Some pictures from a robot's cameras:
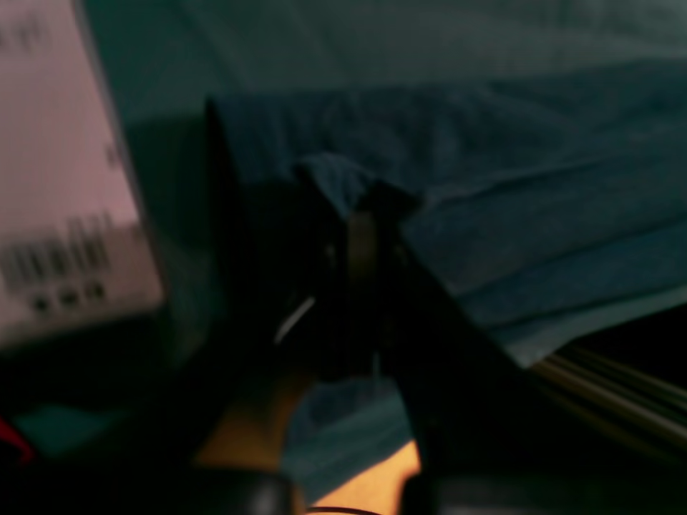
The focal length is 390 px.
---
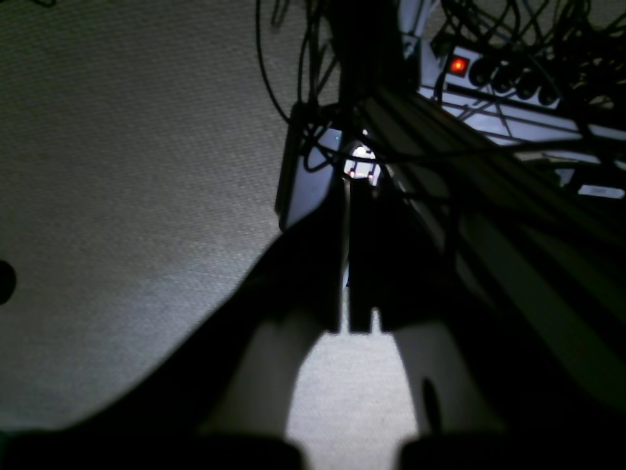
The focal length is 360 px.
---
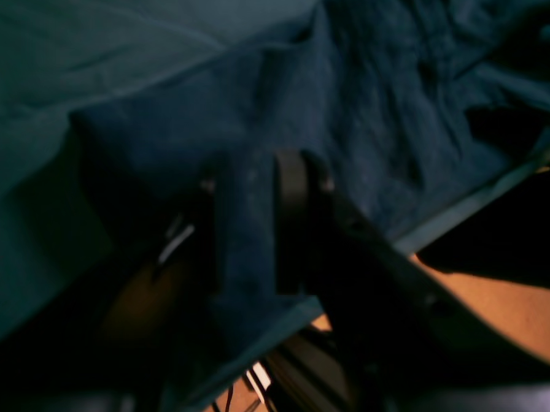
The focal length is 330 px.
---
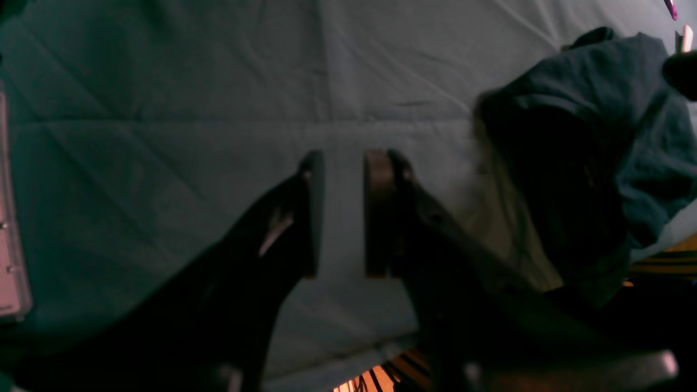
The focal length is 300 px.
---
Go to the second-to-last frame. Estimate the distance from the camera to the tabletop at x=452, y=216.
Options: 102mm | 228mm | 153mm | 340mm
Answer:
228mm
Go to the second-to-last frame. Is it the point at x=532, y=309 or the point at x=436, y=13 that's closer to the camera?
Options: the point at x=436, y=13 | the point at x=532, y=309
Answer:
the point at x=436, y=13
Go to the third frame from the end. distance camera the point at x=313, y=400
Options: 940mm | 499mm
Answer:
940mm
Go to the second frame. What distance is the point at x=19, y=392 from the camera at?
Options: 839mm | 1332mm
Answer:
839mm
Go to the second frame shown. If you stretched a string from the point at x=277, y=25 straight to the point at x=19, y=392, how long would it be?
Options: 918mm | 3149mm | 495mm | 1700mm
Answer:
918mm
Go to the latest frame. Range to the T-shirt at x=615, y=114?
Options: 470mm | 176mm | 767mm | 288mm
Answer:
288mm
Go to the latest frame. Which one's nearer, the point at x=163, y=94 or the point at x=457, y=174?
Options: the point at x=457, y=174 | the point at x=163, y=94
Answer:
the point at x=163, y=94
